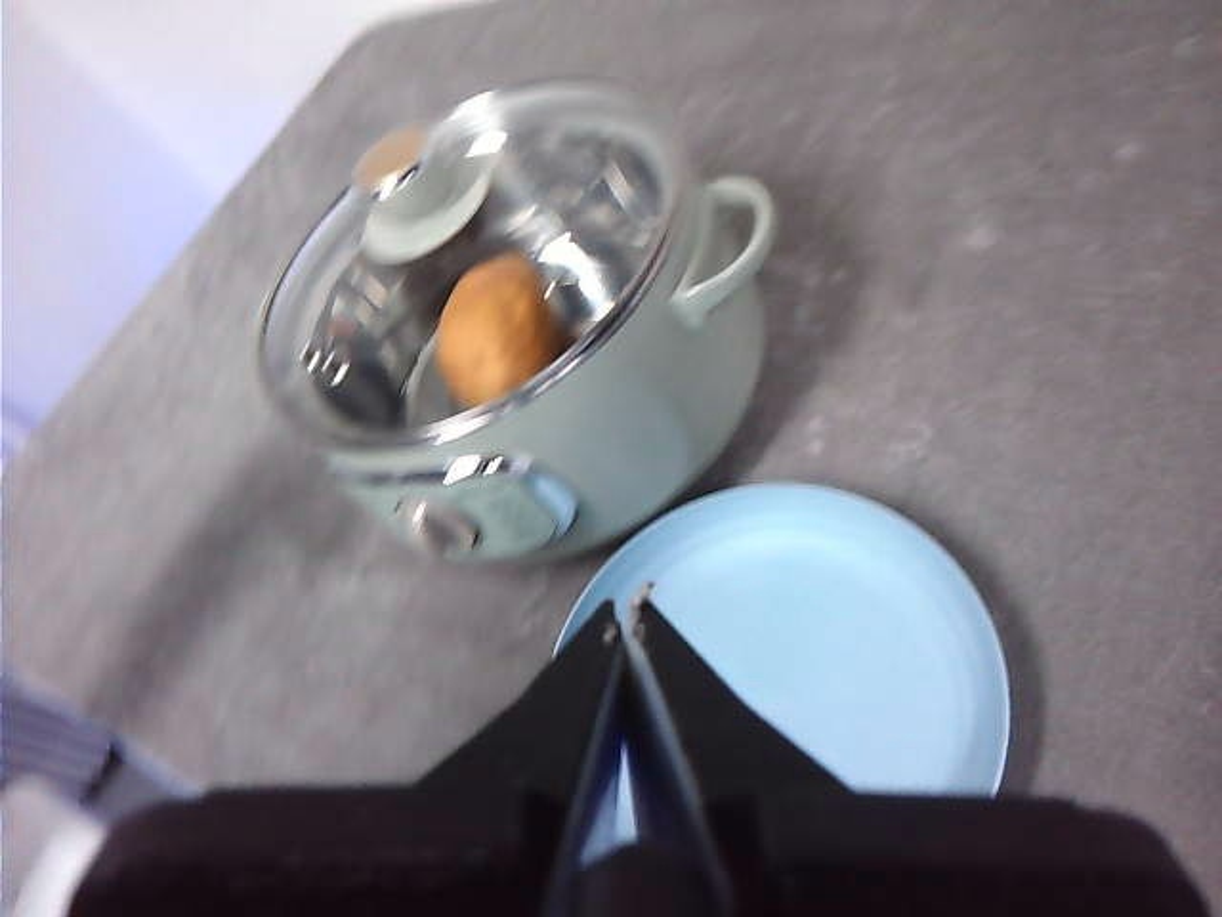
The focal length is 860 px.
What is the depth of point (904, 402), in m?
0.43
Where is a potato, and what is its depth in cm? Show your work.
Position in the image: (499, 333)
Opposite edges: (438, 356), (544, 303)
Size in the image = √((544 − 438)² + (356 − 303)²) = 119 px
True size ≈ 6.2 cm
Depth = focal length × true size / size in the image = 860 × 6.2 / 119 = 44.8 cm
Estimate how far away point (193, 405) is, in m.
0.70
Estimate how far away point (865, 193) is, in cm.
52.0
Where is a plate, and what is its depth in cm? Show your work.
Position in the image: (833, 616)
Opposite edges: (632, 537), (1008, 711)
Size in the image = √((1008 − 632)² + (711 − 537)²) = 414 px
True size ≈ 18.2 cm
Depth = focal length × true size / size in the image = 860 × 18.2 / 414 = 37.8 cm
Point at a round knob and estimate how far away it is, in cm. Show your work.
Position in the image: (443, 530)
Opposite edges: (399, 508), (474, 545)
Size in the image = √((474 − 399)² + (545 − 508)²) = 84 px
True size ≈ 3.9 cm
Depth = focal length × true size / size in the image = 860 × 3.9 / 84 = 39.9 cm
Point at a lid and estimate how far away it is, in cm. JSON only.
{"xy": [558, 172], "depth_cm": 48.0}
